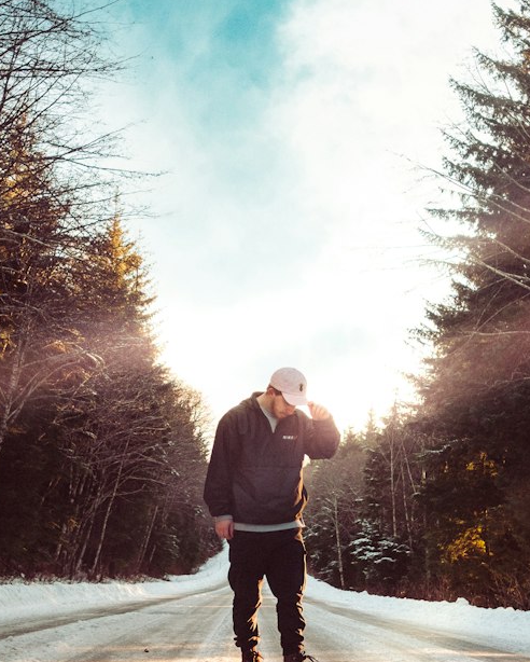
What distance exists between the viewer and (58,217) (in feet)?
32.8

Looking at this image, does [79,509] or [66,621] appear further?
[79,509]

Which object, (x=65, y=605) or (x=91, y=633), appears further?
(x=65, y=605)

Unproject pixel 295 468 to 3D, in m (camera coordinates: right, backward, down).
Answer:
(0.17, -4.35, 0.76)

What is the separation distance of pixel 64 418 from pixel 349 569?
37934 mm

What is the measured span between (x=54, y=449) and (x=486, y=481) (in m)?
13.5

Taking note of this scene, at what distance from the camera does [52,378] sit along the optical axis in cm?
1958

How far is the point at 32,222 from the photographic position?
1001cm

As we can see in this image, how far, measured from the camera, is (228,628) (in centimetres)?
906

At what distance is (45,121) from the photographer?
30.8 feet

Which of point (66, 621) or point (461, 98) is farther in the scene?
point (461, 98)

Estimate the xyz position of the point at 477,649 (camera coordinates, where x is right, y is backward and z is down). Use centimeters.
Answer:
(187, -690, 276)

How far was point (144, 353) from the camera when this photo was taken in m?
24.1

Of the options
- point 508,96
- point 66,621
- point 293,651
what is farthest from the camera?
point 508,96

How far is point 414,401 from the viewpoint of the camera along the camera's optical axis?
1079 inches

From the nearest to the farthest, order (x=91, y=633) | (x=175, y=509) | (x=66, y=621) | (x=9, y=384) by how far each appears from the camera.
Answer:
(x=91, y=633), (x=66, y=621), (x=9, y=384), (x=175, y=509)

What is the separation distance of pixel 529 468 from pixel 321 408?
47.1 feet

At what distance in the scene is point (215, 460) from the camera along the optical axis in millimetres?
4479

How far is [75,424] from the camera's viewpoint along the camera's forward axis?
24968 mm

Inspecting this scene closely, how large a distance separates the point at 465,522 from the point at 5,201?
16623 millimetres

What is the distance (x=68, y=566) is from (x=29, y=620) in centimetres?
2144

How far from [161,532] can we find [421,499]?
31.6m

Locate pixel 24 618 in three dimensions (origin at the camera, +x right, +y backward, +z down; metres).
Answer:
(-3.35, -10.79, 3.92)
